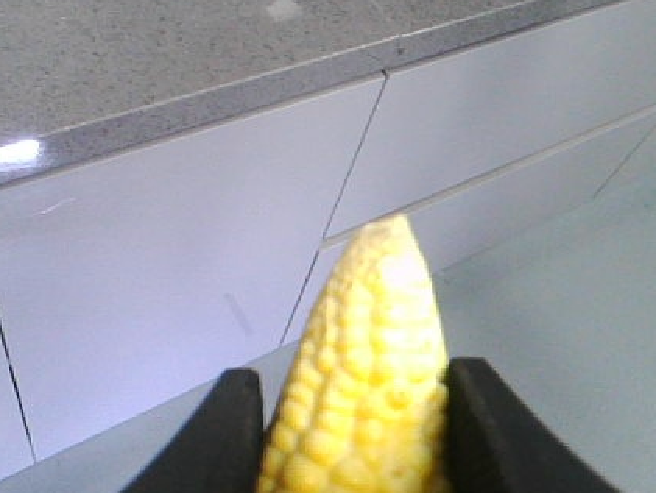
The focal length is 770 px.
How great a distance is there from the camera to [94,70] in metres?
0.605

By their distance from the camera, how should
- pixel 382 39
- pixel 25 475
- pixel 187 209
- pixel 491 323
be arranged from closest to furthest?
1. pixel 382 39
2. pixel 187 209
3. pixel 25 475
4. pixel 491 323

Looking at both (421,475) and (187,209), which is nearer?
(421,475)

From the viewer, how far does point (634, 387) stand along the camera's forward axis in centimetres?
160.8

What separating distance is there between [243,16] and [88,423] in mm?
708

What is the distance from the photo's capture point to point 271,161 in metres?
0.786

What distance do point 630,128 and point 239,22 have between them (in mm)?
987

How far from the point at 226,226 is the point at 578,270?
1118 millimetres

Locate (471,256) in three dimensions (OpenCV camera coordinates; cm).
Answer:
(29.3, 2.0, 156.0)

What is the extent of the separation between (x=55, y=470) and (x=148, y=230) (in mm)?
661

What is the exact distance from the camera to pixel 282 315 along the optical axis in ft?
4.049

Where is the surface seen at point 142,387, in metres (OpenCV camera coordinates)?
(-0.268, 0.204, 1.140)

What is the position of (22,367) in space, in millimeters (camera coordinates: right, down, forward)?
(-334, 132, 867)

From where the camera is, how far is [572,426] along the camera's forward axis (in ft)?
5.000

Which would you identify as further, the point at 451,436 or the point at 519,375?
the point at 519,375

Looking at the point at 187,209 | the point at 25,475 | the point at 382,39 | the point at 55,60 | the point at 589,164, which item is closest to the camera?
the point at 55,60

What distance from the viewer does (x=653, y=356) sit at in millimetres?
1663

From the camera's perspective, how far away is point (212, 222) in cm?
82.5

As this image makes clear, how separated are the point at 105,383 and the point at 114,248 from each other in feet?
1.135

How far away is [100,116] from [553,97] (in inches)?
27.47

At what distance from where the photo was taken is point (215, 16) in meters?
0.668

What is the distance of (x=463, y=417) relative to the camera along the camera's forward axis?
9.6cm

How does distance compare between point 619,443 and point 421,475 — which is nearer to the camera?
point 421,475
